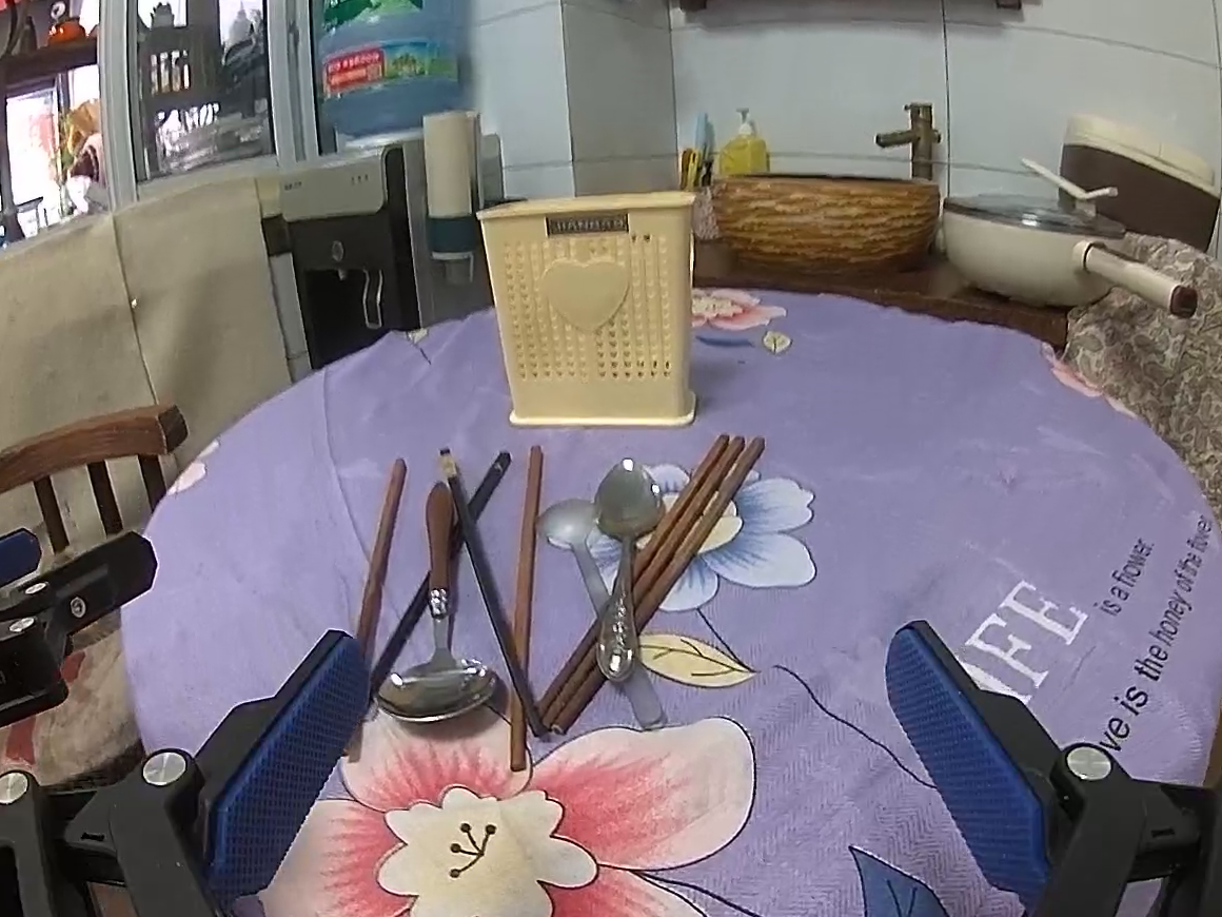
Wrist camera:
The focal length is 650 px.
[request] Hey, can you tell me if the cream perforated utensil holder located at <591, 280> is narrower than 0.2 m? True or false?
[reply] true
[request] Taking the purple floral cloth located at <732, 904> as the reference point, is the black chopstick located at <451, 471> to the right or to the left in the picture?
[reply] left
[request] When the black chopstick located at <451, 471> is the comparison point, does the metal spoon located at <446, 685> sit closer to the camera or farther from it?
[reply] closer
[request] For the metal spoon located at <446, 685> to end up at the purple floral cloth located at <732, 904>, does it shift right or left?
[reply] right
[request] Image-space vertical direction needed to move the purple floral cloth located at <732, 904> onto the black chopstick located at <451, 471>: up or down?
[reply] up
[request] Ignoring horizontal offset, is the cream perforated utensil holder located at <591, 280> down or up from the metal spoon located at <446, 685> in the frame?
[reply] up
